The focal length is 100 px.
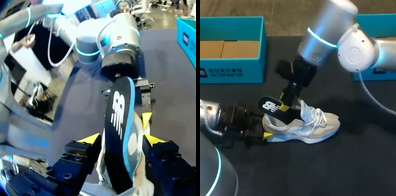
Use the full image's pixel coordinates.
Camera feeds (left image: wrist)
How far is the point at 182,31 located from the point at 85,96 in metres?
0.509

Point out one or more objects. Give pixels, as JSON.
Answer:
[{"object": "insole", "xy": [118, 120]}, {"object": "shoe", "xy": [120, 194]}]

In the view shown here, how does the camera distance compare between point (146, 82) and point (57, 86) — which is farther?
point (57, 86)

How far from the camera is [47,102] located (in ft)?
6.979

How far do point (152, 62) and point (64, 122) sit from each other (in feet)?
1.432

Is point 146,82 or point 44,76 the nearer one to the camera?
point 146,82

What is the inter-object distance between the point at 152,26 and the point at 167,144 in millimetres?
3324

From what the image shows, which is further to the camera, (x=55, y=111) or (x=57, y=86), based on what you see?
(x=57, y=86)

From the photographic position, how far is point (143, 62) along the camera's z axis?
331mm

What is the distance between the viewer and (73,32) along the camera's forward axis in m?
0.311

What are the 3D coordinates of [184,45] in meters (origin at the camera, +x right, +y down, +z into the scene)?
(0.342, -0.232, 0.225)

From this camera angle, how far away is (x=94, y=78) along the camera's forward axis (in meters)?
0.429

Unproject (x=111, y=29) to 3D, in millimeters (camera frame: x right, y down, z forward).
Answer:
(28, -208, 234)

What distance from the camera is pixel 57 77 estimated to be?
282.2 cm

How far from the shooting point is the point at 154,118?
214 millimetres

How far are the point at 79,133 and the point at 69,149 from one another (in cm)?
25.4

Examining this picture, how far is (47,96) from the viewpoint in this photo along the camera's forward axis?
2191 mm

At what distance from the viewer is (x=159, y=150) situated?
0.059m
